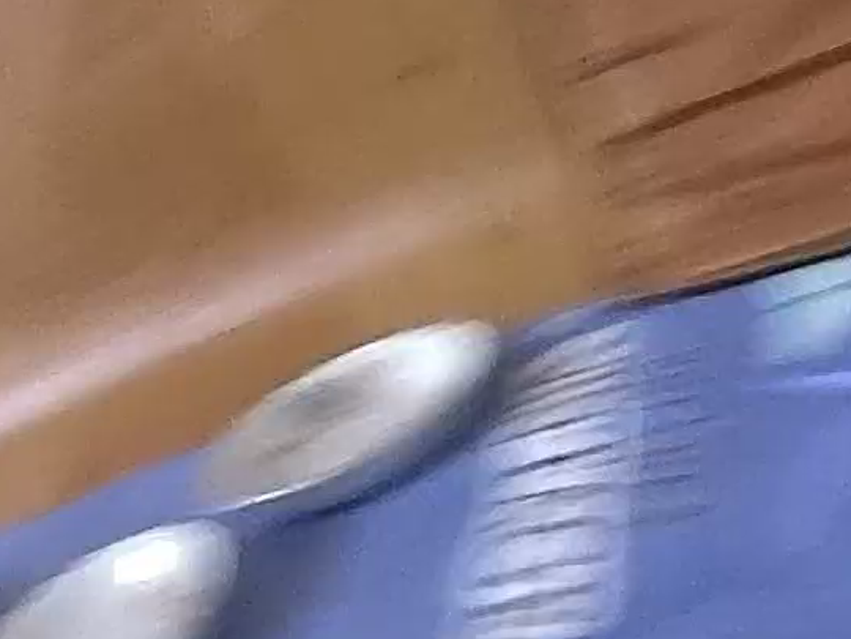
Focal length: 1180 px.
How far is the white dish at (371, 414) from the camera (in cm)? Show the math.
True size ≈ 13.2 cm
Opposite edges: (204, 499), (500, 351)
Size in the image = √((500 - 204)² + (499 - 351)²) = 331 px
Depth = focal length × true size / size in the image = 1180 × 13.2 / 331 = 47.1 cm
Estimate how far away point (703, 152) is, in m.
0.45
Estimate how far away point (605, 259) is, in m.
0.48
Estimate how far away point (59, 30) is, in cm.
48.5
